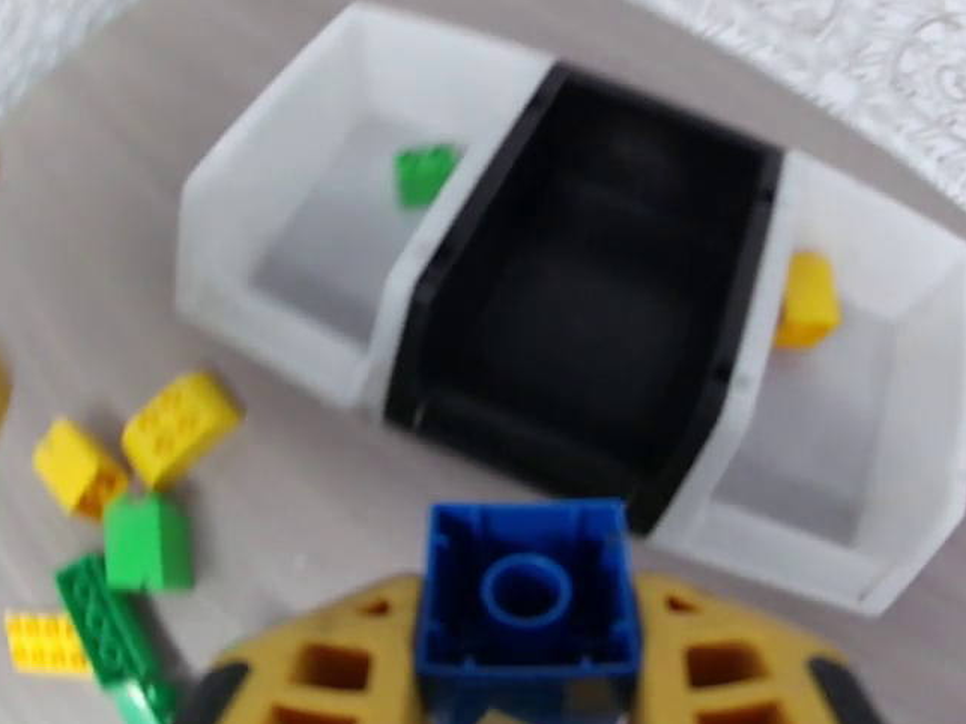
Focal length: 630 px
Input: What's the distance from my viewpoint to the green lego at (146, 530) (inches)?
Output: About 8.6 in.
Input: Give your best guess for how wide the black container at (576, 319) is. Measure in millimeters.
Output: About 118 mm.
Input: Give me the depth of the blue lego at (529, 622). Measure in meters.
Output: About 0.080 m.
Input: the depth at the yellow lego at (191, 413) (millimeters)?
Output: About 257 mm.
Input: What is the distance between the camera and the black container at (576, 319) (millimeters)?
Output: About 313 mm.
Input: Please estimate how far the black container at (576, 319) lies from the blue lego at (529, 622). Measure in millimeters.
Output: About 236 mm.
